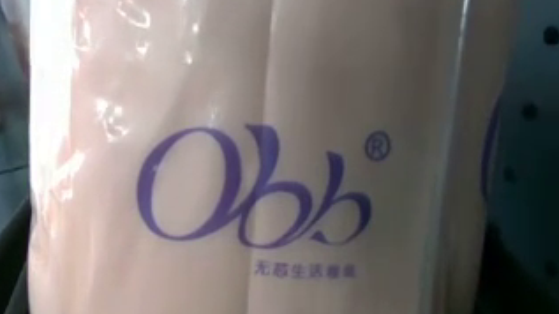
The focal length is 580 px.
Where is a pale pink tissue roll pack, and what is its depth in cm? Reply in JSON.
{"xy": [272, 30], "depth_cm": 6.7}
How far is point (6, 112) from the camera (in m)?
0.597
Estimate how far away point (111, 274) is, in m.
0.076
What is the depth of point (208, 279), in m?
0.074
